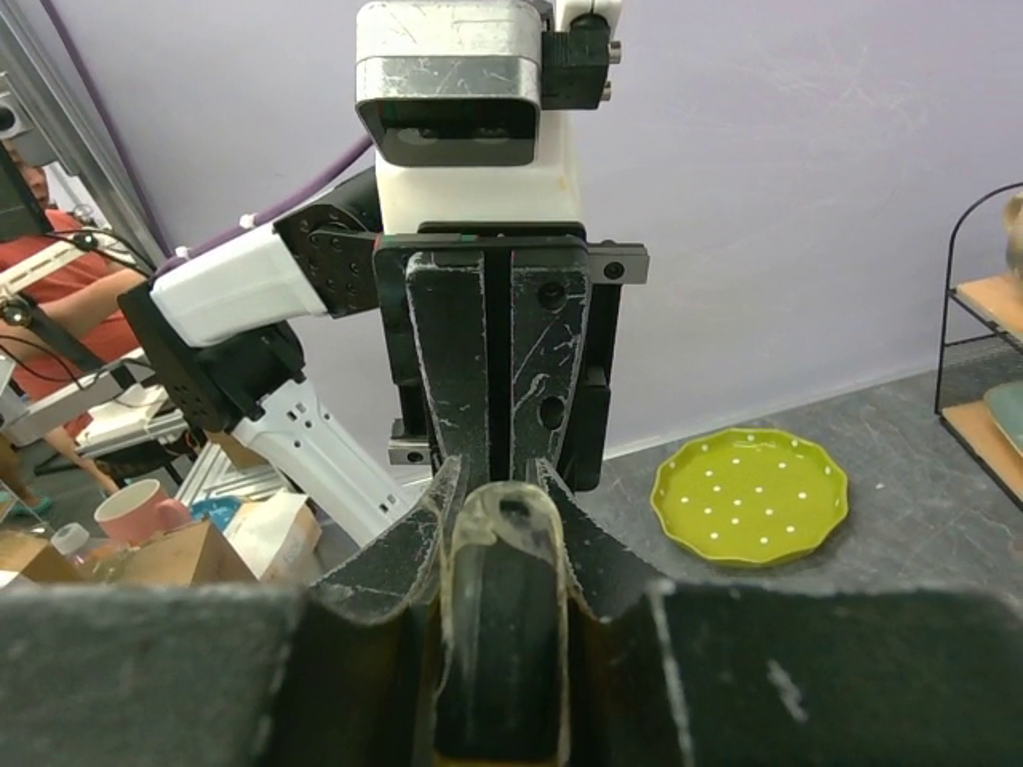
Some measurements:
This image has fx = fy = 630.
Suppose a fan blew on the green plate seen at (x=747, y=496) from the side that faces the centre of the picture. Which way would it get pushed, right or left?
right

Does moving the box seen at (x=29, y=560) to the image centre require increasing its x-coordinate?
yes

